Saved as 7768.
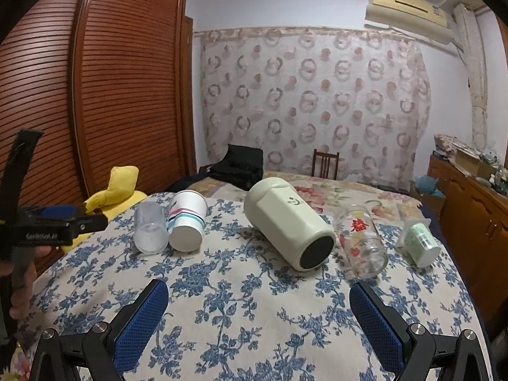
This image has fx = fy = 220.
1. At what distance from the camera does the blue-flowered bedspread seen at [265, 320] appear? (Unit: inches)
8.5
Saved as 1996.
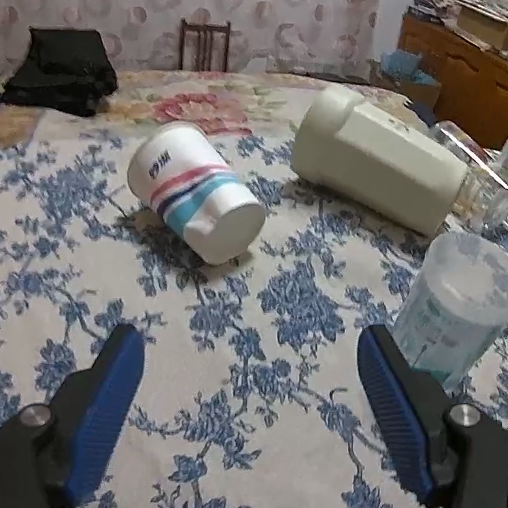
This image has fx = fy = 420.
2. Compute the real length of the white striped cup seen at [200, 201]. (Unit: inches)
4.1
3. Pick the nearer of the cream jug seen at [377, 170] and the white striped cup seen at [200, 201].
white striped cup
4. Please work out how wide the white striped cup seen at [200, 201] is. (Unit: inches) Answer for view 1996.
2.3
